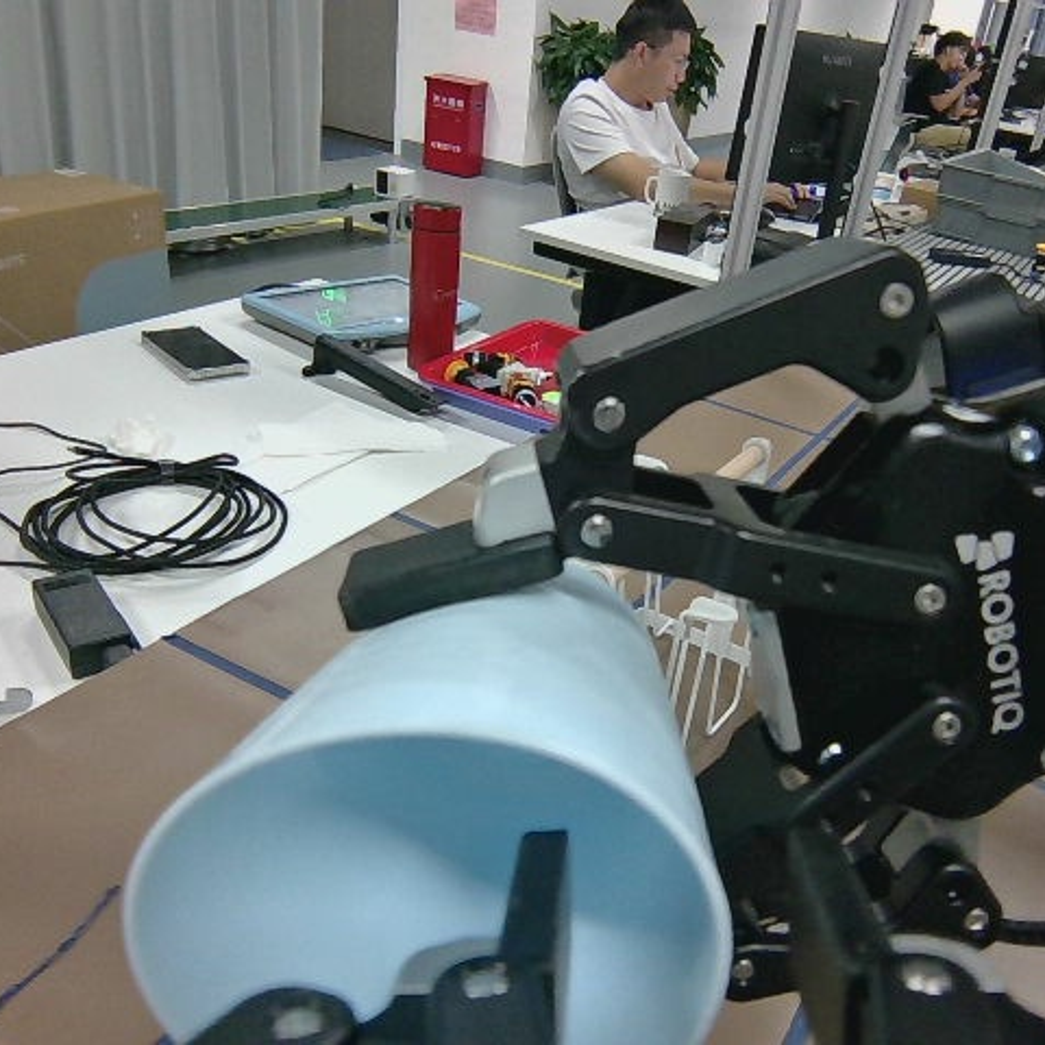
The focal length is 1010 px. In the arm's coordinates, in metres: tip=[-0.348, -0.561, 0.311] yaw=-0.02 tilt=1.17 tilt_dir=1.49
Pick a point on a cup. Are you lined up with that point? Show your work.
Cup: at (427, 839)
Going straight down, the gripper lands at: (695, 888)
Gap right in the image: about -0.045 m
Gap up in the image: about 0.018 m
Image right, in the arm's axes = (cos(yaw), sin(yaw)) = (cos(-0.02), sin(-0.02)) = (1.000, -0.020)
Image up, in the arm's axes = (-sin(yaw), cos(yaw)) = (0.020, 1.000)
Move = gap right * image right + gap up * image up = -0.045 * (1.000, -0.020) + 0.018 * (0.020, 1.000) = (-0.045, 0.019) m
Target = tip + move = (-0.348, -0.561) + (-0.045, 0.019) = (-0.393, -0.542) m
Length of the move = sqrt((-0.045)^2 + 0.019^2) = 0.049 m
Lined up (within 0.02 m)? 0.049 >= 0.02, so no
